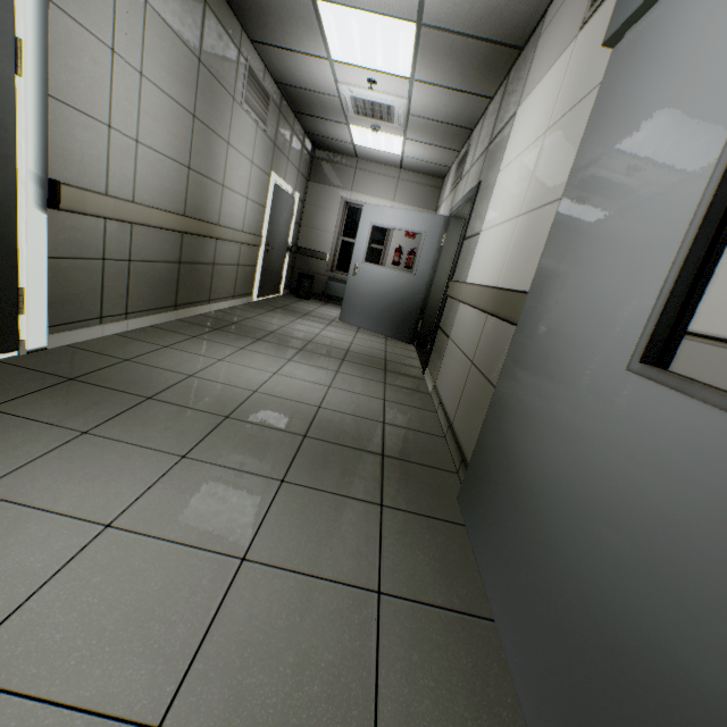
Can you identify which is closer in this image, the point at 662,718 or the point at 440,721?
the point at 662,718

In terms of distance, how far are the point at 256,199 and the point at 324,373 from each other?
3640 mm

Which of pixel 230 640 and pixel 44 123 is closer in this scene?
pixel 230 640

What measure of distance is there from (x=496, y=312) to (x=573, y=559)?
4.83 ft

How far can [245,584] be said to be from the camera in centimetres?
121

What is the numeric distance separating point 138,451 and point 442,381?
2.46m

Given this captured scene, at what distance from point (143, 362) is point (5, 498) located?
5.22ft

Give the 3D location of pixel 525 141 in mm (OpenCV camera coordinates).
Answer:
(1160, -1592, 2605)

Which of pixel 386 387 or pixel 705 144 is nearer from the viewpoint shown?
pixel 705 144

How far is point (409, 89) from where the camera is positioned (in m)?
4.59

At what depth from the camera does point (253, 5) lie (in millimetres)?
3658

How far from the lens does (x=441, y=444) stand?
8.57 feet

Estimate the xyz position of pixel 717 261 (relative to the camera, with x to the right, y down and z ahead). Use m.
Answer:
(0.80, -0.23, 0.83)

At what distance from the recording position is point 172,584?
1151 millimetres

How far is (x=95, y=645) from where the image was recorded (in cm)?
95

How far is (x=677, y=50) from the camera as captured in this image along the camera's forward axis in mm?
1047

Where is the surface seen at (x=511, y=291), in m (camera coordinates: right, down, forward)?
(0.82, -0.40, 2.01)

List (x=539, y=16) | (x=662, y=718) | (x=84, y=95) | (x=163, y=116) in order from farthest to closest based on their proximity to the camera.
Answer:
(x=163, y=116) → (x=539, y=16) → (x=84, y=95) → (x=662, y=718)

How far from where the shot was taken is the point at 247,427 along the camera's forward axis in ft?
7.23

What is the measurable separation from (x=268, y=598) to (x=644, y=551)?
1.06m

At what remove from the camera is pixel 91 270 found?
2.86m

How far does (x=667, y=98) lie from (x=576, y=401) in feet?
2.97

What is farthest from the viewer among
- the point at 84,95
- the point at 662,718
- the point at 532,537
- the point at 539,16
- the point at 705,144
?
the point at 539,16
